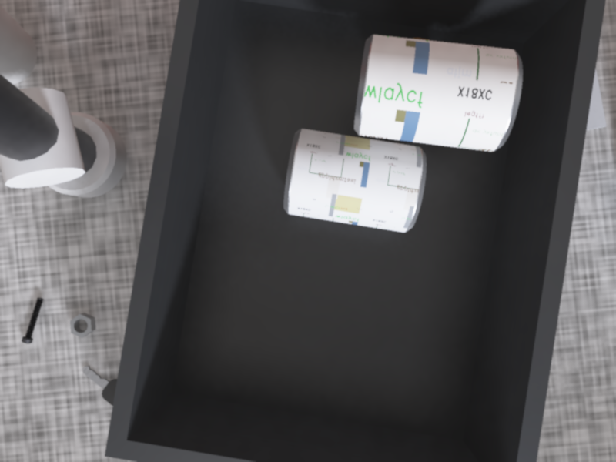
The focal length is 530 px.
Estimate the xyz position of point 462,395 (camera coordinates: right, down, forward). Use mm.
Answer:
(142, 152, 484)

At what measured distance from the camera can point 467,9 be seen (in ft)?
1.453

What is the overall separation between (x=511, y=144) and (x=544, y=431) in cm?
26.8

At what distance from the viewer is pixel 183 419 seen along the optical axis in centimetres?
42.7

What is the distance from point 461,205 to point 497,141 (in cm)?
12.0

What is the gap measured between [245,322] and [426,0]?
32.3cm

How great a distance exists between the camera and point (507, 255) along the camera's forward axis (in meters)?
0.446

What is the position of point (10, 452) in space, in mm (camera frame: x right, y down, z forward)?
(-280, 208, 494)

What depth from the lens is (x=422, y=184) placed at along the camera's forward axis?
1.367 ft

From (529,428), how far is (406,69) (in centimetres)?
26.4

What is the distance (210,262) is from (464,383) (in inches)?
10.25

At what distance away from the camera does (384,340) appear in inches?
19.15

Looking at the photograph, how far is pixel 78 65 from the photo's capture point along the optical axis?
501 mm

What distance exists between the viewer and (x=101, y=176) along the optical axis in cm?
46.3

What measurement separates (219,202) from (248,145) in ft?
0.199

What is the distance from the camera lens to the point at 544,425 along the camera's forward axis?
48.8 cm

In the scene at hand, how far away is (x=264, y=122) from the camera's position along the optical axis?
49.2cm

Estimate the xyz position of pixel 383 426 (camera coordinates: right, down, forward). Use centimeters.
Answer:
(6.9, 18.1, 48.5)
